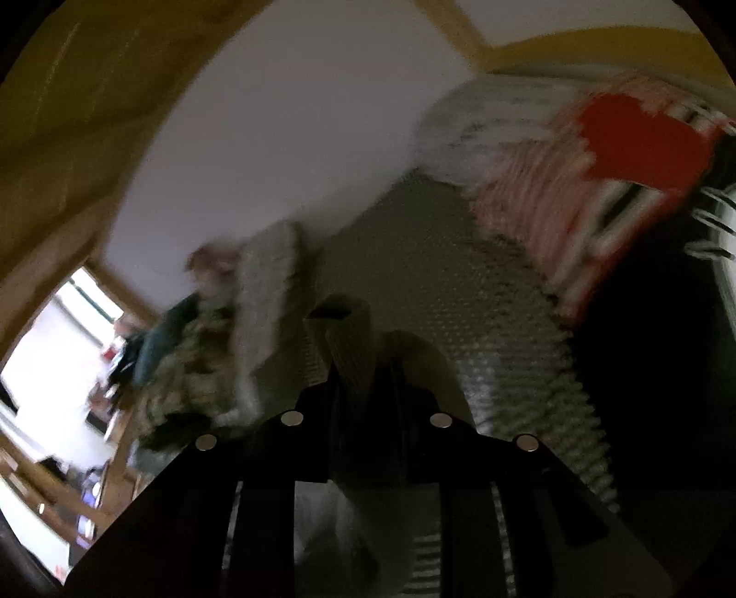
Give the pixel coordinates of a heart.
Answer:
(634, 137)

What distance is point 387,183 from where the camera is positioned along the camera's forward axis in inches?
39.85

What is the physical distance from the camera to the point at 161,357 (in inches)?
37.08

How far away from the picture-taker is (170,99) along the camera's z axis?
25.56 inches

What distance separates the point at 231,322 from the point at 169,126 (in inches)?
33.86

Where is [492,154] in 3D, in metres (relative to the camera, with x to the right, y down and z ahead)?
(0.225, -0.257, 0.428)

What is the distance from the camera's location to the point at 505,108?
0.407 m

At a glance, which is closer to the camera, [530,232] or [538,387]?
[538,387]

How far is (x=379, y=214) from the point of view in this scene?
3.070 ft

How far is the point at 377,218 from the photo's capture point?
92.0 centimetres

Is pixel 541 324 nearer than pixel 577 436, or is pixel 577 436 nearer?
pixel 577 436

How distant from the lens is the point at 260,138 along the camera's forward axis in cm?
87.4

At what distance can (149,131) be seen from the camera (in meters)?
0.711

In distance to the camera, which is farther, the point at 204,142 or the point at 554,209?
the point at 204,142

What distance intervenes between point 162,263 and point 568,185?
1.534 m

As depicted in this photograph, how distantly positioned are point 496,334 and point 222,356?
572 millimetres

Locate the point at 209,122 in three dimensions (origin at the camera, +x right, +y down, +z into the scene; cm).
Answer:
(-59.3, -66.3, 79.7)

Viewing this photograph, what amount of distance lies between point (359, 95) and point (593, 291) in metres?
0.949
